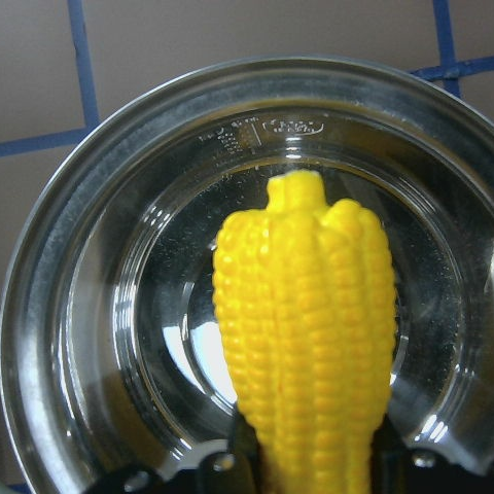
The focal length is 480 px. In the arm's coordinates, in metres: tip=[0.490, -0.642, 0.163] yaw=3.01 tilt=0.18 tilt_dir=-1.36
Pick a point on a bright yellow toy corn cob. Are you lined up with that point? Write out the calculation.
Bright yellow toy corn cob: pixel (304, 277)
Spot straight below the gripper: (305, 419)
Offset right in the image: about 0.000 m
Offset up in the image: about 0.047 m
Image right, in the arm's axes = (cos(yaw), sin(yaw)) = (cos(3.01), sin(3.01)) = (-0.991, 0.131)
Image up, in the arm's axes = (-sin(yaw), cos(yaw)) = (-0.131, -0.991)
Move = offset right * image right + offset up * image up = 0.000 * (-0.991, 0.131) + 0.047 * (-0.131, -0.991) = (-0.006, -0.047) m
New position = tip + move = (0.490, -0.642) + (-0.006, -0.047) = (0.484, -0.689) m
Length of the move = sqrt((-0.006)^2 + (-0.047)^2) = 0.047 m
Lined up (within 0.02 m)? 0.047 >= 0.02, so no
